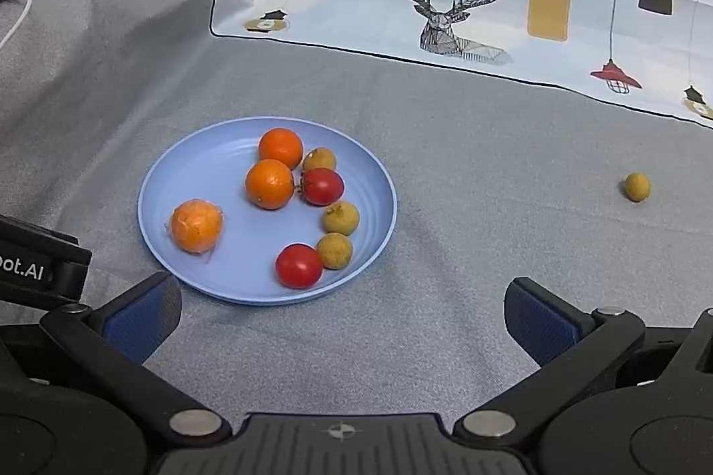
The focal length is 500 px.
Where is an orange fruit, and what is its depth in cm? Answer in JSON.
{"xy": [268, 183], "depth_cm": 37.6}
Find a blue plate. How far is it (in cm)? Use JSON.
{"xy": [209, 162], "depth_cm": 41.9}
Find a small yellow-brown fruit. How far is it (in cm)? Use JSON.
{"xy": [335, 250], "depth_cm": 34.3}
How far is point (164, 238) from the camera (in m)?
0.353
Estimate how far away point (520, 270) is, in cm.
36.1
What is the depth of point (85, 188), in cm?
39.7
